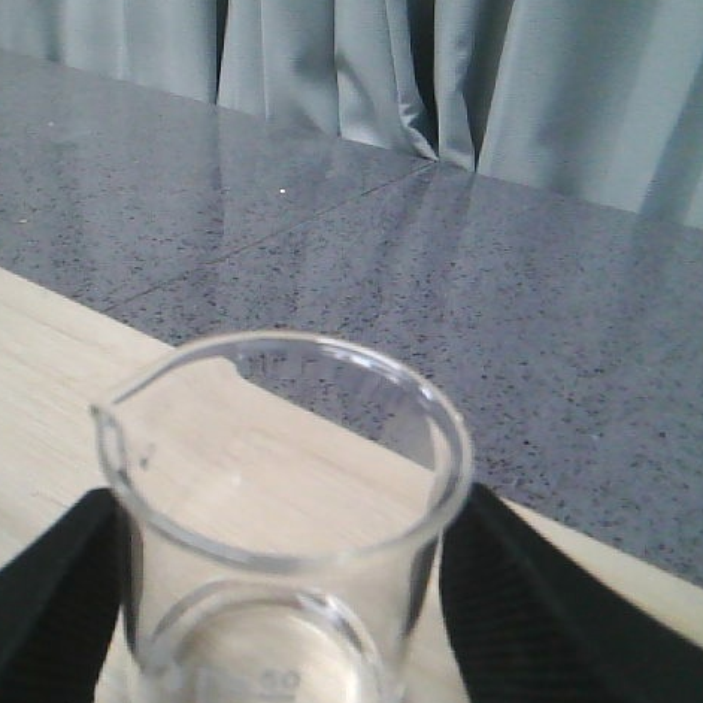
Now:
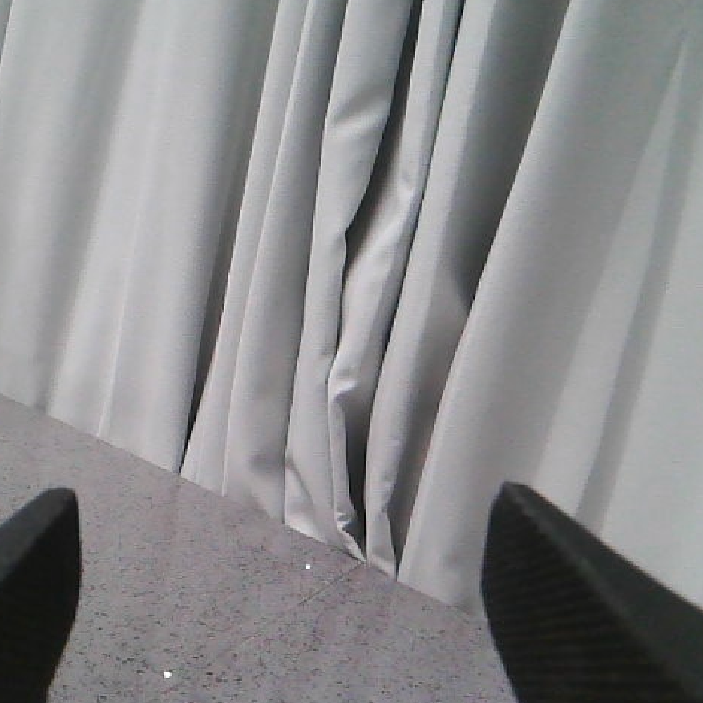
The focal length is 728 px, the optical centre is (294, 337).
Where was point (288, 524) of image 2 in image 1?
[345, 136]
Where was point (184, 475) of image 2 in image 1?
[221, 104]
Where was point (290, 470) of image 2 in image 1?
[342, 71]
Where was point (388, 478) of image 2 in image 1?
[463, 43]
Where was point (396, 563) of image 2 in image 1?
[475, 154]
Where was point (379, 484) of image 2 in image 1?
[452, 54]
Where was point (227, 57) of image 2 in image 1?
out of view
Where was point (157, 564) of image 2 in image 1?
[195, 170]
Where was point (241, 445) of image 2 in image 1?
[280, 48]
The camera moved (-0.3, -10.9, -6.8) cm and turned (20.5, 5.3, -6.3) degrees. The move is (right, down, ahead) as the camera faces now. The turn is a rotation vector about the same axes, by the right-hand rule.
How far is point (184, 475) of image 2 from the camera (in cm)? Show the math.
Match in image 1: (221, 104)
Lens distortion: small
Corrected for the turn = (221, 104) rotated by (-20.5, -5.3, 6.3) degrees = (168, 361)
Disparity in y = 361 - 475 = -114 px
Pixels from centre = 361 - 337 = 24 px
Depth = (focal length * move down - pixels from centre * move ahead) / disparity = (728 * (-10.9) - 24 * (-6.8)) / (-114) = (-7935.2 - (-163.2)) / (-114) = -7772 / (-114) = 68.2 cm
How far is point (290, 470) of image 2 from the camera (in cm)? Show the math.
Match in image 1: (342, 71)
Lens distortion: small
Corrected for the turn = (342, 71) rotated by (-20.5, -5.3, 6.3) degrees = (286, 345)
Disparity in y = 345 - 470 = -125 px
Pixels from centre = 345 - 337 = 8 px
Depth = (focal length * move down - pixels from centre * move ahead) / disparity = (728 * (-10.9) - 8 * (-6.8)) / (-125) = (-7935.2 - (-54.4)) / (-125) = -7880.8 / (-125) = 63.0 cm
